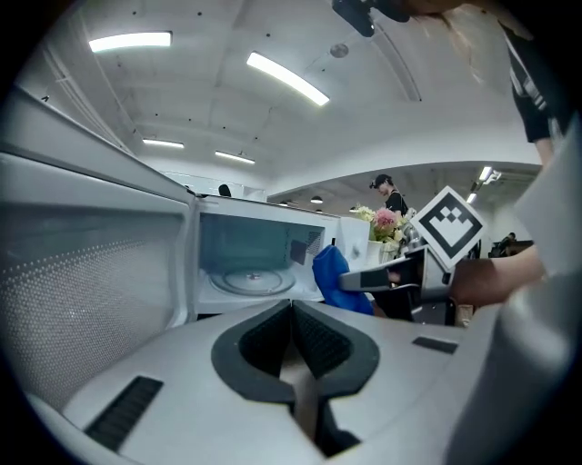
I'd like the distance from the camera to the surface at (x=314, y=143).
332.0 cm
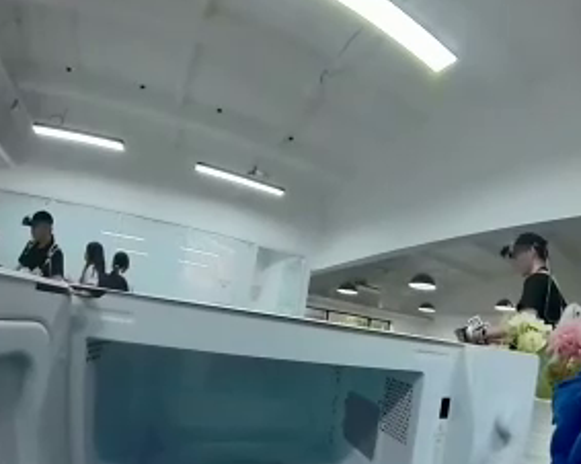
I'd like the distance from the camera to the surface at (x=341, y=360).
23.9 cm
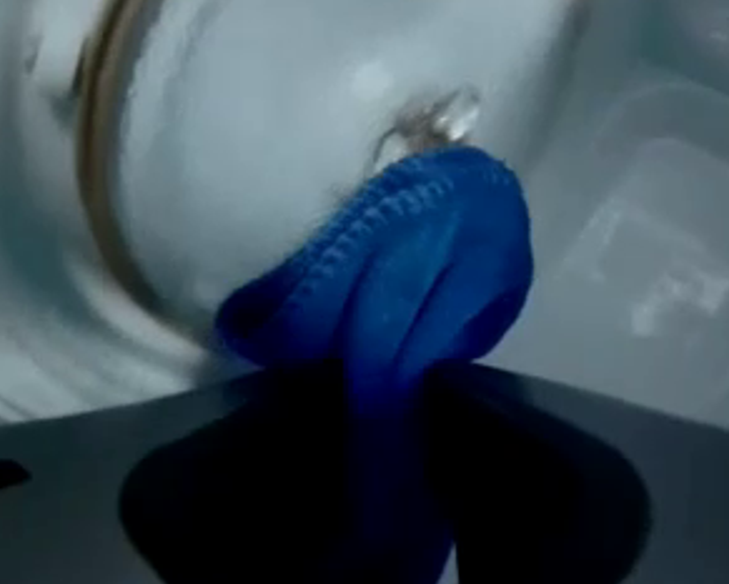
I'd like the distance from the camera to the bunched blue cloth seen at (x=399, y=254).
10.3 cm
